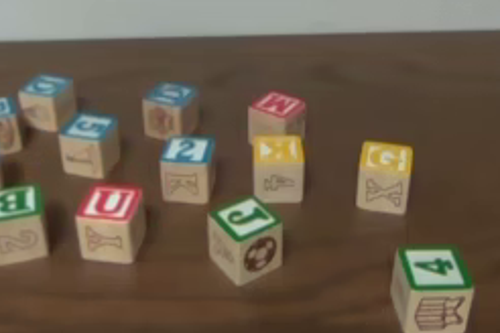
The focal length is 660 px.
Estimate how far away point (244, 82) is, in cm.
55.6
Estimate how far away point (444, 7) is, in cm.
63.2
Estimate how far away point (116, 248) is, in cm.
36.2
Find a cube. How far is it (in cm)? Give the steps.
Location: (431, 289)
Opposite edges: (391, 291), (472, 291)
Size in pixels = 472 - 391 = 81 px
Actual size ~ 3.9 cm
Distance = focal length * actual size / size in pixels = 660 * 3.9 / 81 = 31.8 cm
